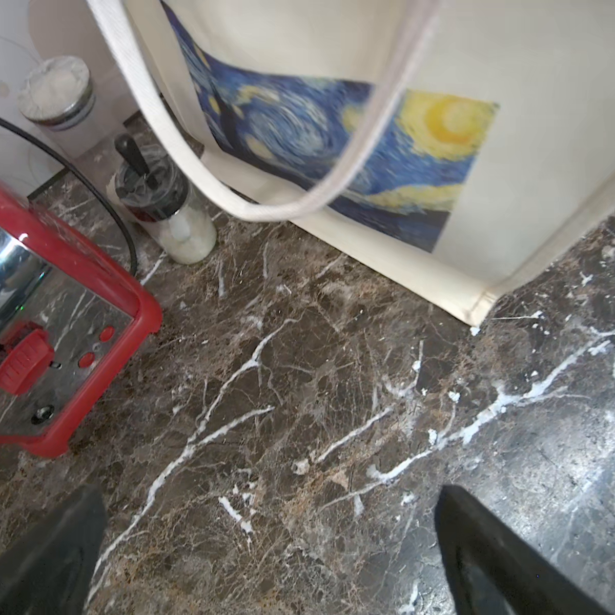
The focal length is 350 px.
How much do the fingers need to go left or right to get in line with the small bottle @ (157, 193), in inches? 3.9 in left
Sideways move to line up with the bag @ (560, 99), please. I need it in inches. 5.0 in right
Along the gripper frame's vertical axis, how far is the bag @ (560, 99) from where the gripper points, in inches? 3.8 in up
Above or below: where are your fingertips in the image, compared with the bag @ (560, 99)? Below
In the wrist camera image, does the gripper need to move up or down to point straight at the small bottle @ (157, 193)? Up
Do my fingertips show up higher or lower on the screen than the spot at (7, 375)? Lower
